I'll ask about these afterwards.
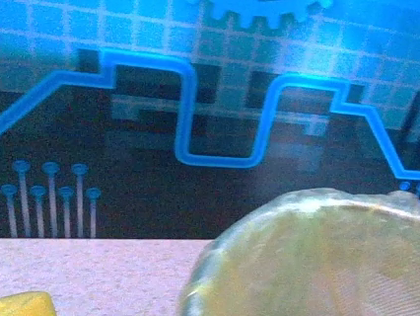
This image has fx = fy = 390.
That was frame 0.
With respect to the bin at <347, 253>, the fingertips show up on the left side of the frame.
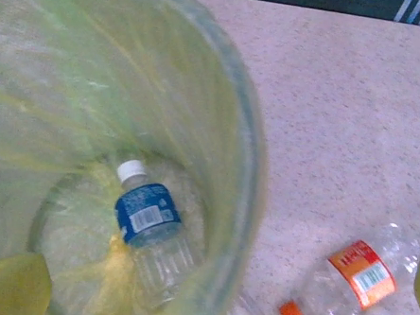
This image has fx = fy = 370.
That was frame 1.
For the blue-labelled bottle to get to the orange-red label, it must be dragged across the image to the right.
